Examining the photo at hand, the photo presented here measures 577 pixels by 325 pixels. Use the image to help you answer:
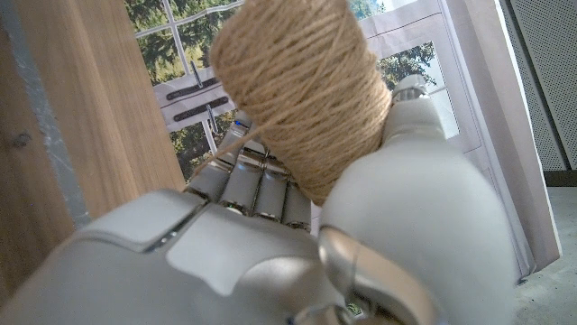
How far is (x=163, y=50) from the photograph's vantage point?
45.2 cm

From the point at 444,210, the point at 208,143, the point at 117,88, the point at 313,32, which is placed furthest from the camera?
the point at 208,143

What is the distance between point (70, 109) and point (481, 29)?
855mm

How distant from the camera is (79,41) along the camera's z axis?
262mm

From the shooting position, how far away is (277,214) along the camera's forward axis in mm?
98

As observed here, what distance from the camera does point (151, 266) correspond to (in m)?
0.051

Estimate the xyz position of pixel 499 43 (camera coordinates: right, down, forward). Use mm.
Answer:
(547, -307, 529)

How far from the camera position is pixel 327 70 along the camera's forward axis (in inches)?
2.84

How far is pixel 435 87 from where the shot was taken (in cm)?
52.0

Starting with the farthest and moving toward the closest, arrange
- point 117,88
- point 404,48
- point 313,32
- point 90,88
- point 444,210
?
point 404,48 > point 117,88 > point 90,88 > point 313,32 > point 444,210

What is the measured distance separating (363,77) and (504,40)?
29.68 inches

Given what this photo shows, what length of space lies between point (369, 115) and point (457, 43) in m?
0.666

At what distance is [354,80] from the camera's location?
0.248ft

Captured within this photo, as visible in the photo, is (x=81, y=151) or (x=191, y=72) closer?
(x=81, y=151)

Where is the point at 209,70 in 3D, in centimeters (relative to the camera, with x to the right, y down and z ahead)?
(-18.8, -20.7, 45.5)

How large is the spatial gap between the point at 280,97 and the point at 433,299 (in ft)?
0.229

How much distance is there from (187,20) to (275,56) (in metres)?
0.538

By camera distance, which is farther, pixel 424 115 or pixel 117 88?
pixel 117 88

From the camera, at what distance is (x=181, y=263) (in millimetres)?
54

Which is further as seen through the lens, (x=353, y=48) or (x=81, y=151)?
(x=81, y=151)

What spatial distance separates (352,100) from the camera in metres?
0.078

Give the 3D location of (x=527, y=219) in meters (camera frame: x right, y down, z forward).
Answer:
(0.641, 0.126, 0.544)
